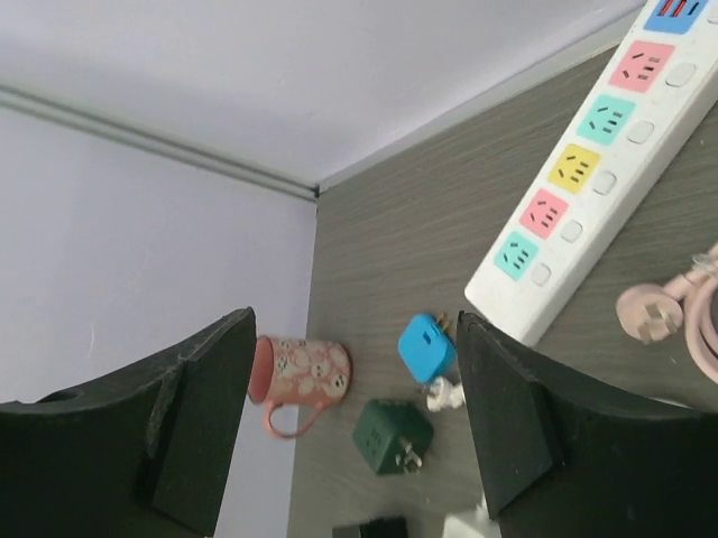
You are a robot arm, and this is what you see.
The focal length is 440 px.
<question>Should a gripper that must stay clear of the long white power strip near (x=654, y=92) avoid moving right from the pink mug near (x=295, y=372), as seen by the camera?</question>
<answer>yes</answer>
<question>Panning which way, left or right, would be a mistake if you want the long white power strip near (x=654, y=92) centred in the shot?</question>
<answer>left</answer>
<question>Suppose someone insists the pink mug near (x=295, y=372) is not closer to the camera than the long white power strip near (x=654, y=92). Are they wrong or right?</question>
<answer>right</answer>
